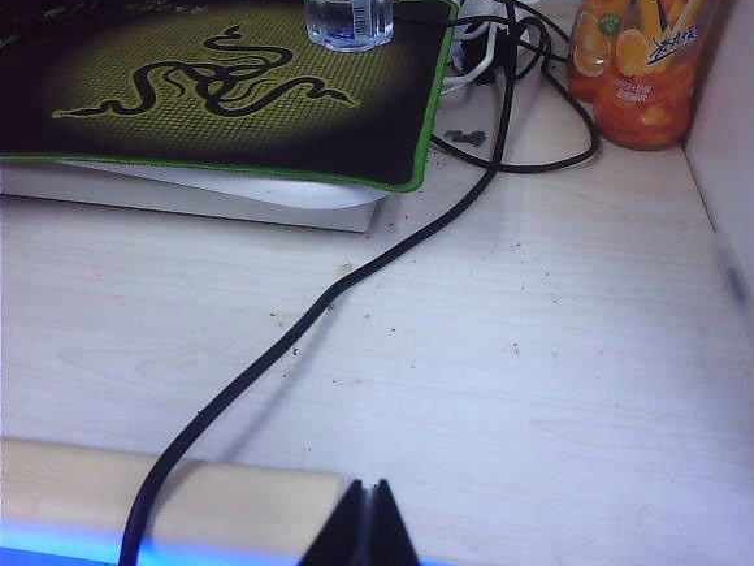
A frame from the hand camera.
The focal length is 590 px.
Would the hand remain short of the bottle at (645, 94) following a 9 inches forward move along its axis? Reply YES or NO.
Answer:
YES
is the bottle at (645, 94) on the gripper's right side
Reply YES or NO.
Answer:
YES
